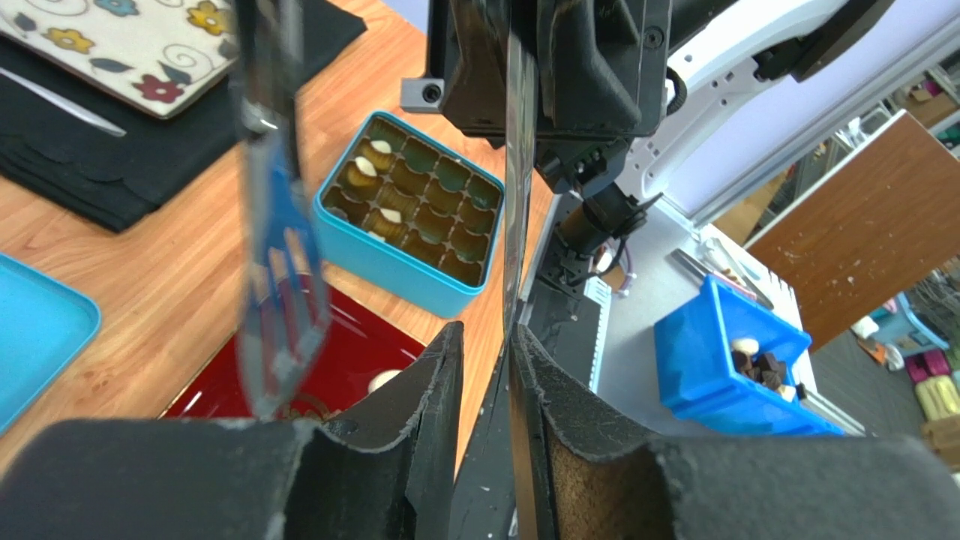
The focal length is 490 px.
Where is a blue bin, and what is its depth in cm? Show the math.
Location: (375, 259)
Opposite edges: (332, 171), (490, 264)
Apparent size = √((490 − 332)² + (264 − 171)²) = 183 px
Physical size ≈ 18.4 cm
Distance from the camera = focal length × physical size ÷ apparent size = 490 × 18.4 ÷ 183 = 49.3 cm
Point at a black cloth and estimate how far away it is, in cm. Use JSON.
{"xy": [111, 177], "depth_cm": 39.4}
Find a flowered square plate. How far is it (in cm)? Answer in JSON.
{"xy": [151, 47], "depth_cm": 47.9}
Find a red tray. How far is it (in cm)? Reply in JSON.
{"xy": [368, 347], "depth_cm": 44.7}
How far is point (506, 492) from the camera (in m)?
0.44
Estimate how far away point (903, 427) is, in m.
2.85
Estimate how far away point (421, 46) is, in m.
0.77
